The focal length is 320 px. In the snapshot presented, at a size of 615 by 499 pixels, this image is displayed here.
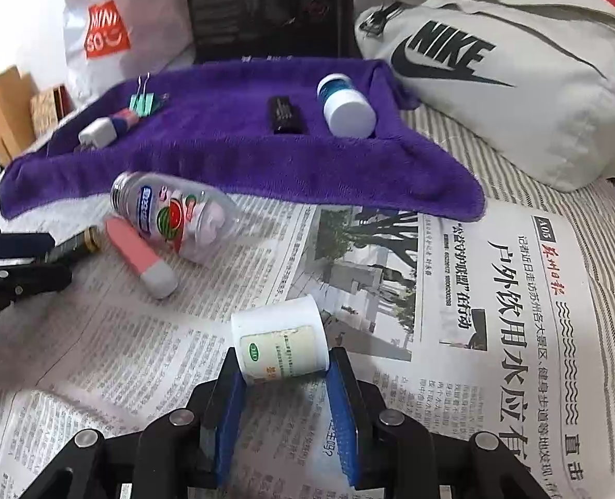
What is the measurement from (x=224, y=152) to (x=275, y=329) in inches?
4.83

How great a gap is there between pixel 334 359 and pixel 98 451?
0.261 ft

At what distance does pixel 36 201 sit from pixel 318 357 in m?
0.291

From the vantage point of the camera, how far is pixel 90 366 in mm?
118

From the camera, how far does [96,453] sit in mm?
51

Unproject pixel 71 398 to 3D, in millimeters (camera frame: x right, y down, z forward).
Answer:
(-105, 65, 102)

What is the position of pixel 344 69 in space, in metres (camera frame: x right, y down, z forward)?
(0.043, -0.196, 0.307)

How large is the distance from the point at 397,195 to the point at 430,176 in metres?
0.023

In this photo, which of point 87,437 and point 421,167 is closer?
point 87,437

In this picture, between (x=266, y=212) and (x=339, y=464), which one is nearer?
(x=339, y=464)

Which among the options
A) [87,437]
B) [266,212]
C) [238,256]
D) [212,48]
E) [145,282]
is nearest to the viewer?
[87,437]

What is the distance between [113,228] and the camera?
169 mm

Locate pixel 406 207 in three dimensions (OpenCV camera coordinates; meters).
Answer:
(0.060, -0.026, 0.185)

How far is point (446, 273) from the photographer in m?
0.154

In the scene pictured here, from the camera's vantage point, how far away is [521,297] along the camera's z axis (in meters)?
0.140

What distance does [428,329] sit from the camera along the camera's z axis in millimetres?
133

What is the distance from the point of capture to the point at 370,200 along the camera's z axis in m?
0.187

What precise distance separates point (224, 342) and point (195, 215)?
6.1 cm

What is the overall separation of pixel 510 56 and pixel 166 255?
0.977 ft

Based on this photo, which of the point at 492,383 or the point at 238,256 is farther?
the point at 238,256

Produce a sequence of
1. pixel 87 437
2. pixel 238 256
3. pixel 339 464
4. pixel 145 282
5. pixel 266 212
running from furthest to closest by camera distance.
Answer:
1. pixel 266 212
2. pixel 238 256
3. pixel 145 282
4. pixel 339 464
5. pixel 87 437

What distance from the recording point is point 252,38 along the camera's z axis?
36.4 centimetres

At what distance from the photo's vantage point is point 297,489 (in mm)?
83
